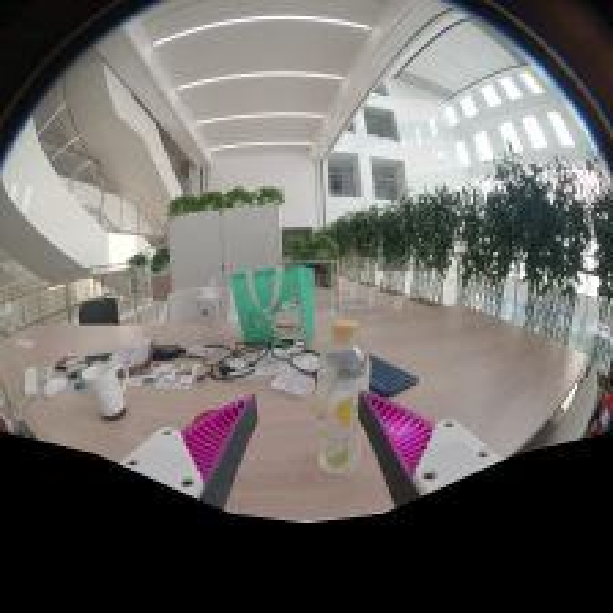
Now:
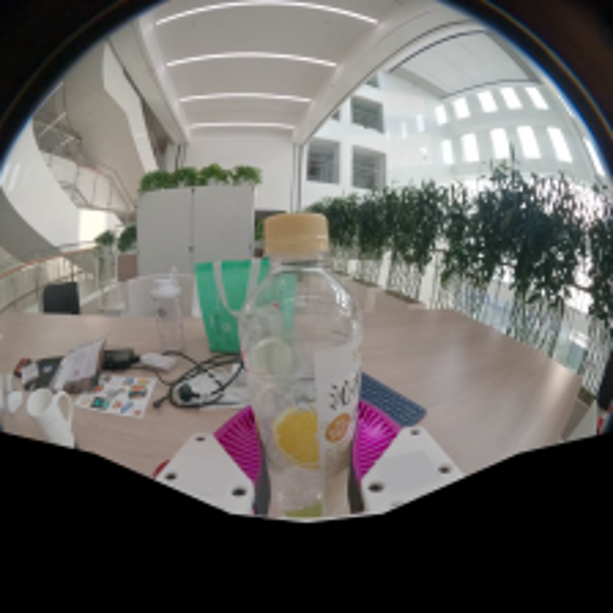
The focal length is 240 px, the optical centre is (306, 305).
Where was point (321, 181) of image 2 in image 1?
[344, 195]
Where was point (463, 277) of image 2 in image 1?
[481, 277]
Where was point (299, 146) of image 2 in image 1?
[319, 162]
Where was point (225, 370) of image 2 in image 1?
[257, 355]
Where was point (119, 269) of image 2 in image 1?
[153, 289]
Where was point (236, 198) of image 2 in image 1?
[263, 218]
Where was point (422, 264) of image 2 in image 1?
[442, 268]
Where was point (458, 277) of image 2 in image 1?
[476, 278]
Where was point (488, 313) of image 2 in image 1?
[508, 310]
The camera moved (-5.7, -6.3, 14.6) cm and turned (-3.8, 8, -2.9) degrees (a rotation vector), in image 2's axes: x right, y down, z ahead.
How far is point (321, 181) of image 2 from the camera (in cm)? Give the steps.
Same point in image 1: (344, 195)
Lens distortion: too large to triangulate
Estimated depth ≈ 702.8 cm
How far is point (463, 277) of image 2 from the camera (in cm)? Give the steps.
Same point in image 1: (481, 277)
Lens distortion: too large to triangulate
Estimated depth ≈ 205.9 cm
